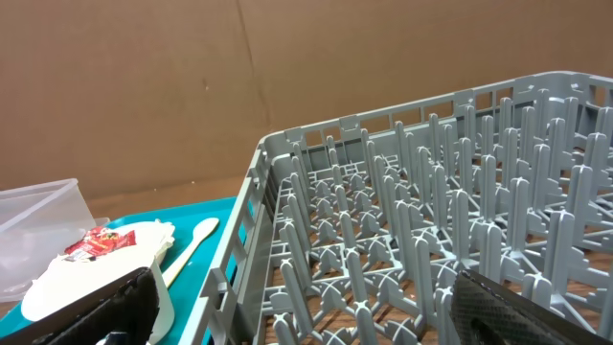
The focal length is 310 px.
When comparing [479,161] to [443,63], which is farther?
[443,63]

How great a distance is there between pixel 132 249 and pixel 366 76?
0.459 m

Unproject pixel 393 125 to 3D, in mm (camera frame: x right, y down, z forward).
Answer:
(150, -78, 522)

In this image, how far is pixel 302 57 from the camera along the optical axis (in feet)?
1.815

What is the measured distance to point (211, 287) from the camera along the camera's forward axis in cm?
22.4

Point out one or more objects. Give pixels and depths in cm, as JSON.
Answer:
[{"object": "rack wall", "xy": [240, 259], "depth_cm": 29.4}]

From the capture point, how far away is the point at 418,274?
0.249 metres

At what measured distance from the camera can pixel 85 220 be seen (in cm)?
57.1

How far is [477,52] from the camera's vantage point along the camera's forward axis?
521 mm

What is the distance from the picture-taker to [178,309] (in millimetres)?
350

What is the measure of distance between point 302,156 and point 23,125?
2.123 feet

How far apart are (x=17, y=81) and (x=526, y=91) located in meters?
0.959

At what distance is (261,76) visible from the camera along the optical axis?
0.576 m

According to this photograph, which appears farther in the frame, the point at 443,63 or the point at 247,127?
the point at 247,127

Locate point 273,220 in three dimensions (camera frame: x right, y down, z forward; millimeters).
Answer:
(-43, 71, 446)

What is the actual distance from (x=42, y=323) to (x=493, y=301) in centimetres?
9.9

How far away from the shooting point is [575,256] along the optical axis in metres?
0.257

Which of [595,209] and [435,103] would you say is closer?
[595,209]
